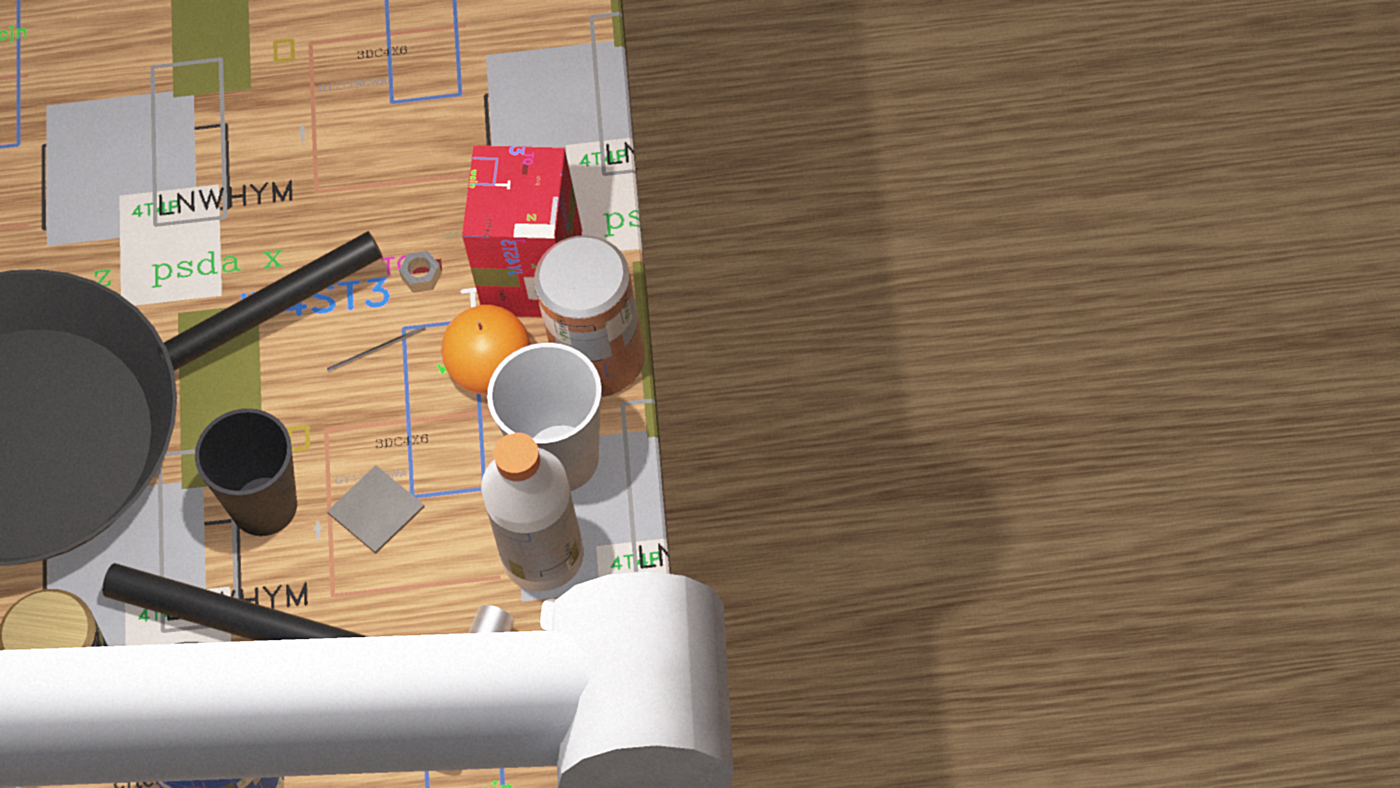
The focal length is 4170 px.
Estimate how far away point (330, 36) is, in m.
3.145
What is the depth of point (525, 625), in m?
2.894
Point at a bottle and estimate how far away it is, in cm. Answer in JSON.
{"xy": [532, 514], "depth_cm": 281.0}
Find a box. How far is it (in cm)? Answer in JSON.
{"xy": [516, 220], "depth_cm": 291.8}
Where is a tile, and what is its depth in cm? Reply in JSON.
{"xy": [375, 509], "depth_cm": 294.3}
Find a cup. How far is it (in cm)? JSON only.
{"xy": [250, 469], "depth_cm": 295.2}
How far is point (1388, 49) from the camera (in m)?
3.901
